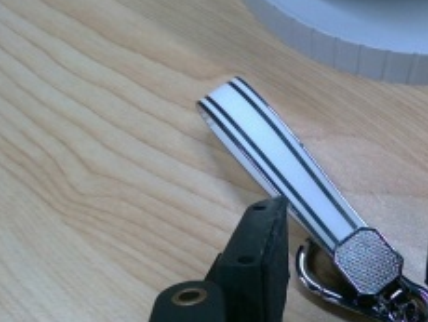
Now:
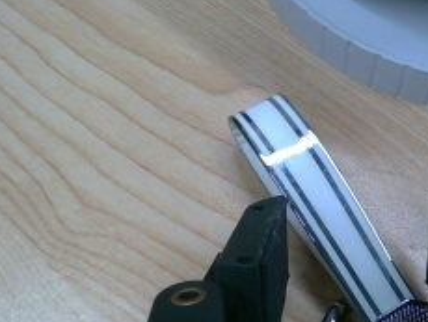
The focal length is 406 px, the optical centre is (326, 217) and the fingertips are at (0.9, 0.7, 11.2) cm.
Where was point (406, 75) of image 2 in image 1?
[362, 54]
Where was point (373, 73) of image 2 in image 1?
[335, 55]
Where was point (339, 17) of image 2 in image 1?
[304, 10]
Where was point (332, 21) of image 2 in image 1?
[298, 13]
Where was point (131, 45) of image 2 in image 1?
[128, 44]
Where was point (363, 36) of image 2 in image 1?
[325, 24]
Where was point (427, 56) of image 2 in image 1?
[378, 37]
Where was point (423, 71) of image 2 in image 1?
[375, 49]
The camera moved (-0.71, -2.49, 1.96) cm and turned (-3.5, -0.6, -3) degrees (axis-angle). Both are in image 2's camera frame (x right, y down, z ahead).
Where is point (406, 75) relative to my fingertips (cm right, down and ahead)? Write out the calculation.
Match in image 1: (362, 54)
Lens distortion: small
With the camera's turn undone = (362, 54) rotated by (3.5, 0.6, 3) degrees = (377, 27)
Parallax in y = 27 - 75 = -48 px
Pixels from centre = 27 - 217 = -190 px
Depth = (focal length * move down - pixels from centre * move ahead) / parallax = (406 * (-2.49) - (-190) * 1.96) / (-48) = (-1010.94 - (-372.4)) / (-48) = -638.54 / (-48) = 13.3 cm
Right of the camera = (x - centre x) * depth / focal length = (406 - 326) * 13.3 / 406 = 2.6 cm
Down from the camera = (y - centre y) * depth / focal length = (75 - 217) * 13.3 / 406 = -4.7 cm
Offset = (right, down, depth) - fingertips = (2.6, -4.7, 13.3) - (0.9, 0.7, 11.2) = (1.7, -5.4, 2.1) cm
Between the fingers? no
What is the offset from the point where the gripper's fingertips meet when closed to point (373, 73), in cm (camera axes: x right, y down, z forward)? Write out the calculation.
Match in image 1: (335, 55)
Lens distortion: small
With the camera's turn undone = (335, 55) rotated by (3.5, 0.6, 3) degrees = (349, 26)
Parallax in y = 26 - 73 = -47 px
Pixels from centre = 26 - 217 = -191 px
Depth = (focal length * move down - pixels from centre * move ahead) / parallax = (406 * (-2.49) - (-191) * 1.96) / (-47) = (-1010.94 - (-374.36)) / (-47) = -636.58 / (-47) = 13.5 cm
Right of the camera = (x - centre x) * depth / focal length = (373 - 326) * 13.5 / 406 = 1.6 cm
Down from the camera = (y - centre y) * depth / focal length = (73 - 217) * 13.5 / 406 = -4.8 cm
Offset = (right, down, depth) - fingertips = (1.6, -4.8, 13.5) - (0.9, 0.7, 11.2) = (0.7, -5.5, 2.3) cm
Between the fingers? no
